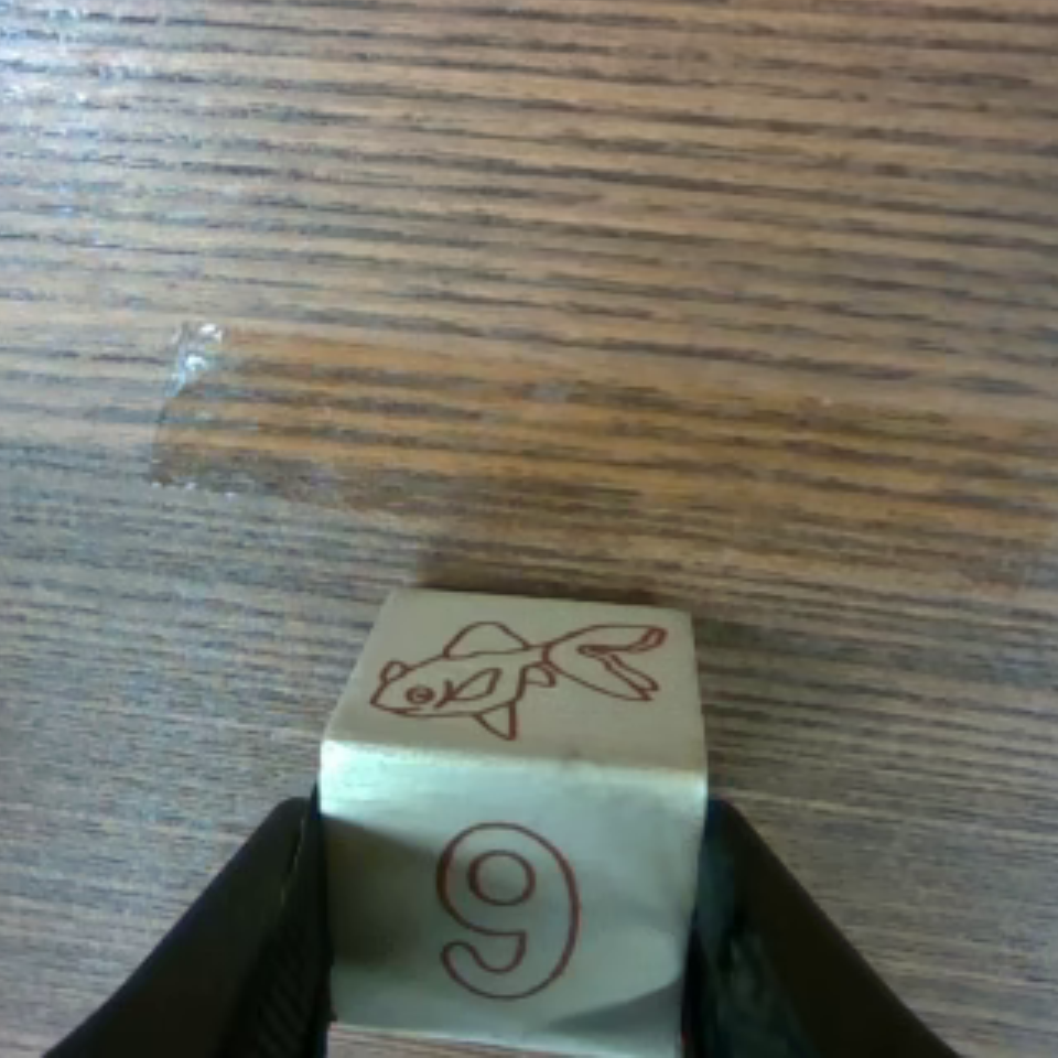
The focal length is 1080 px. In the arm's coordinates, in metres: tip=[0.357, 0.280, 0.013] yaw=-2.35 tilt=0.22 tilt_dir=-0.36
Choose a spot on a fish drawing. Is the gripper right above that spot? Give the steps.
Fish drawing: pixel (474, 679)
Going straight down, the gripper lands at: (510, 853)
Error right in the picture ≈ -0.003 m
Error up in the picture ≈ 0.016 m
Picture right, in the arm's axes = (cos(yaw), sin(yaw)) = (cos(-2.35), sin(-2.35)) = (-0.703, -0.711)
Picture up, in the arm's axes = (-sin(yaw), cos(yaw)) = (0.711, -0.703)
Move = error right · picture right + error up · picture up = -0.003 · (-0.703, -0.711) + 0.016 · (0.711, -0.703) = (0.013, -0.009) m
Target = tip + move = (0.357, 0.280) + (0.013, -0.009) = (0.370, 0.271) m
Distance to move = √(0.013² + (-0.009)²) = 0.016 m
Lined up (within 0.02 m)? 0.016 < 0.02, so yes
